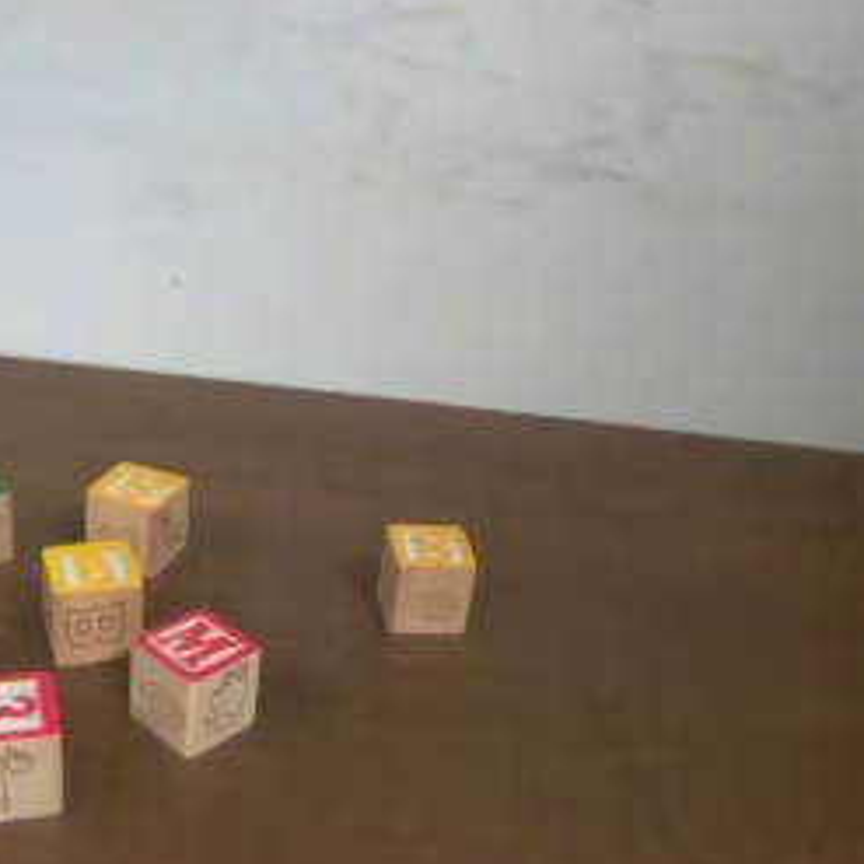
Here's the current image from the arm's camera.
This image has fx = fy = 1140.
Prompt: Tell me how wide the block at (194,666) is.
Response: I'd say 4.6 centimetres.

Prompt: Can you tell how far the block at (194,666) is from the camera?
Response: About 35.2 centimetres.

